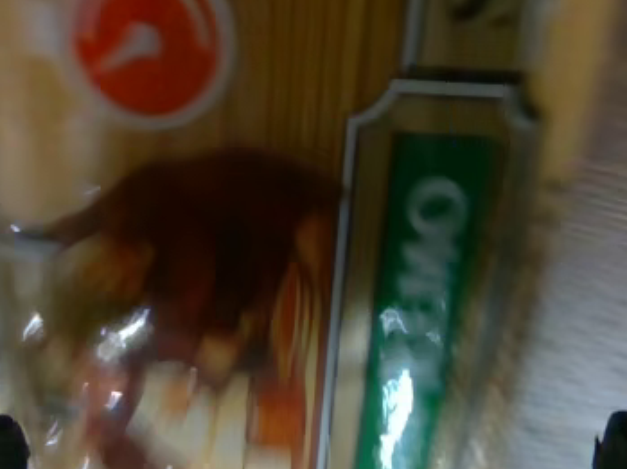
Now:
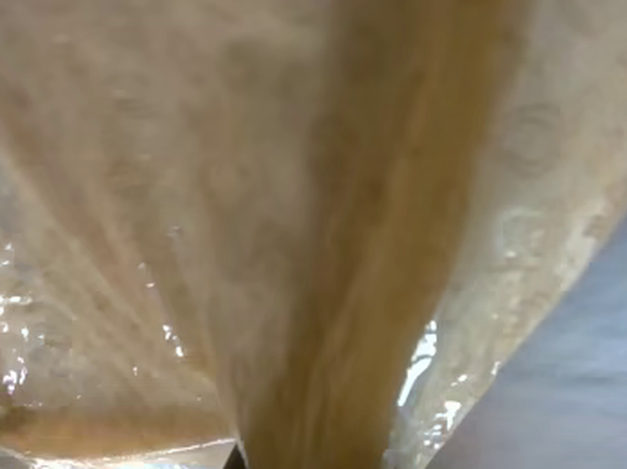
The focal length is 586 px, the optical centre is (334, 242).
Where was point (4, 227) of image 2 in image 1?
out of view
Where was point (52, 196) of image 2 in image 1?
out of view
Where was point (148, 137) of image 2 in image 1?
out of view
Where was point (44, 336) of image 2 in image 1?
out of view
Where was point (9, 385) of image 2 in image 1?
out of view
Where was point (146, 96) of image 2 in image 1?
out of view
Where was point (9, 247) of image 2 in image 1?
out of view
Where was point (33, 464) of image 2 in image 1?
out of view
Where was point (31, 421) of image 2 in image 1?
out of view
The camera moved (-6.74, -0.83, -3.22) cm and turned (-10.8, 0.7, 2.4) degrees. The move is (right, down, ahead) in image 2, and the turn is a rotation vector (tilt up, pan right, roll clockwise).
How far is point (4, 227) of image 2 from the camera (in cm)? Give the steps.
Match in image 1: out of view, so can't triangulate
Depth ≈ 14.1 cm
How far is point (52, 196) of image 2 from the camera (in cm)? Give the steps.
Match in image 1: out of view, so can't triangulate
Depth ≈ 13.7 cm
